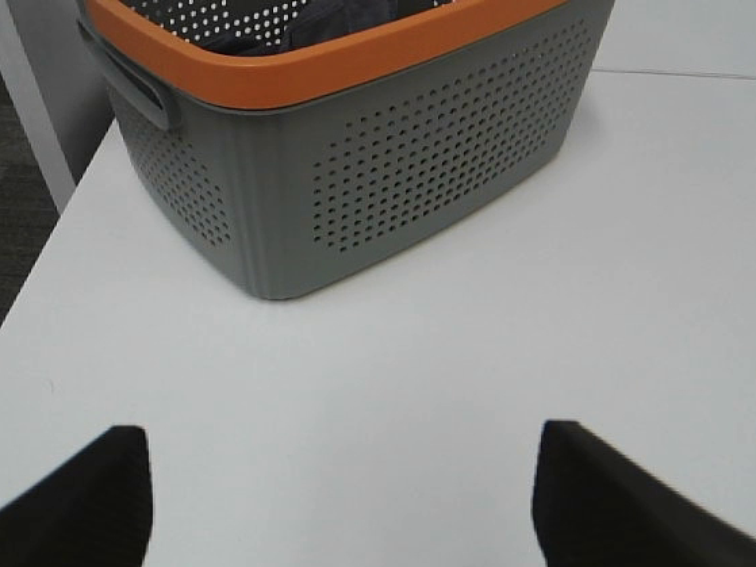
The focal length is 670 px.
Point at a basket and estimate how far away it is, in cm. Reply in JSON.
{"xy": [306, 163], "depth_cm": 38.1}
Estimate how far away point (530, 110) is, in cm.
49.1
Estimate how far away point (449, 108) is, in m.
0.424
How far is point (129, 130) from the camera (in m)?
0.492
